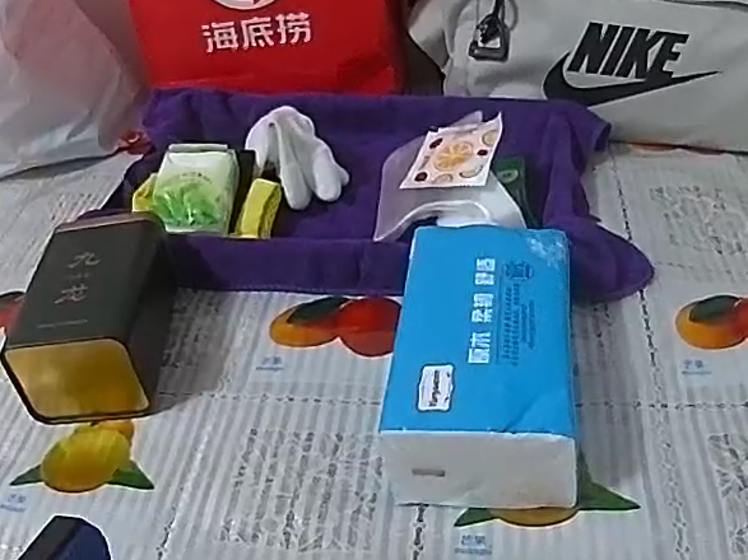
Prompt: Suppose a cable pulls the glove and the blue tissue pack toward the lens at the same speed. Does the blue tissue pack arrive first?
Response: Yes.

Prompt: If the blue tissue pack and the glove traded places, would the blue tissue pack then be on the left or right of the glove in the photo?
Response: Left.

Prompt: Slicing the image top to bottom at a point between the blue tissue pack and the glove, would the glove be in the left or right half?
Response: Left.

